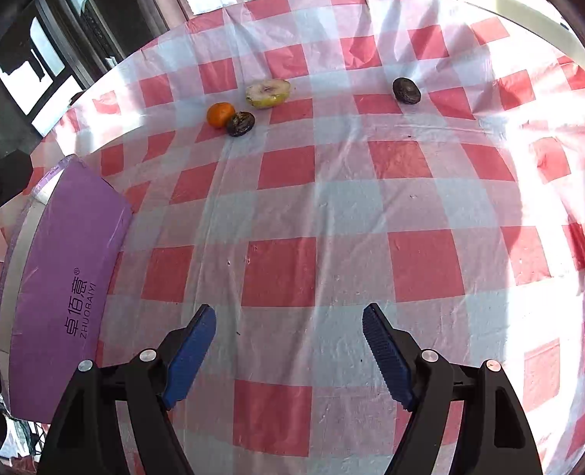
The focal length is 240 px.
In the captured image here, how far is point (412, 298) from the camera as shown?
5.86 inches

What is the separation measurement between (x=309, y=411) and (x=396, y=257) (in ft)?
0.413

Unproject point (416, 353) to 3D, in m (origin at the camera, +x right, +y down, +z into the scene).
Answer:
(0.046, 0.042, 0.072)

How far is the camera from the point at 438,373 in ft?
0.193

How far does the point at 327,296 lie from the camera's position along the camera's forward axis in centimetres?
16.4

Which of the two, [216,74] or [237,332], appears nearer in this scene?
[237,332]

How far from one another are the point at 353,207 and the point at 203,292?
0.477ft

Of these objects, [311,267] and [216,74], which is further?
[216,74]

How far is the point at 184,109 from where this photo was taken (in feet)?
1.079

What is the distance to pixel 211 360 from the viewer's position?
157mm

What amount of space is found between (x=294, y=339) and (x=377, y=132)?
225 millimetres

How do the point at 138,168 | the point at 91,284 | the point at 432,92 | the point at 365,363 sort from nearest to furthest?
the point at 365,363 < the point at 91,284 < the point at 432,92 < the point at 138,168

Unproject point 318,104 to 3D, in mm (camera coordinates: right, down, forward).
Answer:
(35, -179, 284)

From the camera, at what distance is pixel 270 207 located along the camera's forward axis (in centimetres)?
21.3

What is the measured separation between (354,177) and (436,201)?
0.079 m

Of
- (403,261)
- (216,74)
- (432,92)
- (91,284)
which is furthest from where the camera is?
(216,74)

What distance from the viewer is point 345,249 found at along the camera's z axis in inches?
7.02

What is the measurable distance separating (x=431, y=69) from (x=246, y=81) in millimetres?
280

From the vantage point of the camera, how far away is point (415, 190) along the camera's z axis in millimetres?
190

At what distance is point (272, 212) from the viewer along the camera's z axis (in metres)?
0.210

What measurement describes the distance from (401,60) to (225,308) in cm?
39.2

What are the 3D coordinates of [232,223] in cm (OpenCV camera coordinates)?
(-5.5, -1.3, 21.4)

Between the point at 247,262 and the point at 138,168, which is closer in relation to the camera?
the point at 247,262
